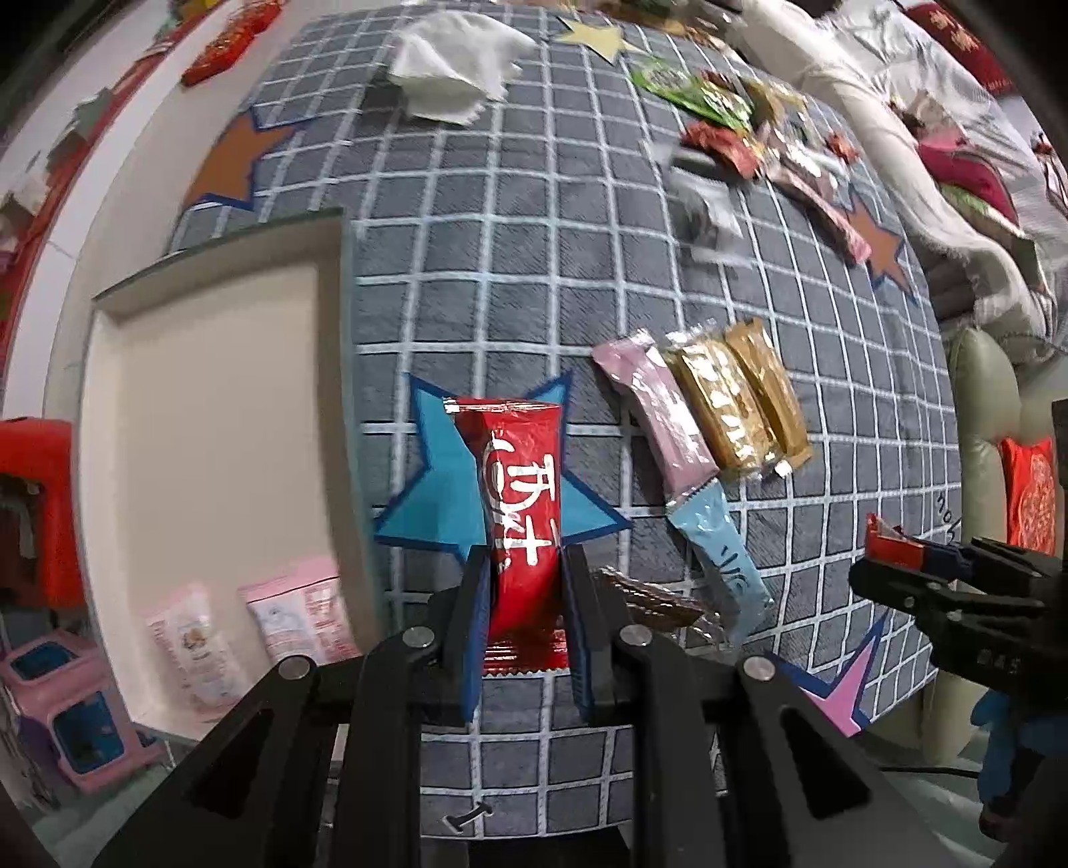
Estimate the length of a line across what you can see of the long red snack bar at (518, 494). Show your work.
Physical size ≈ 6.6 cm
Opposite edges: (501, 400), (544, 628)
Size in the image = √((544 - 501)² + (628 - 400)²) = 232 px
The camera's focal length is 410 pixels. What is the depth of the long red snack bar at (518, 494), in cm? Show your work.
Depth = focal length × physical size / size in the image = 410 × 6.6 / 232 = 11.7 cm
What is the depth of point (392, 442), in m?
0.209
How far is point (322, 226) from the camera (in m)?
0.190
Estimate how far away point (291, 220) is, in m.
0.180
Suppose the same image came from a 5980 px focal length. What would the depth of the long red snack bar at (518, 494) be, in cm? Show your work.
Depth = focal length × physical size / size in the image = 5980 × 6.6 / 232 = 170.1 cm
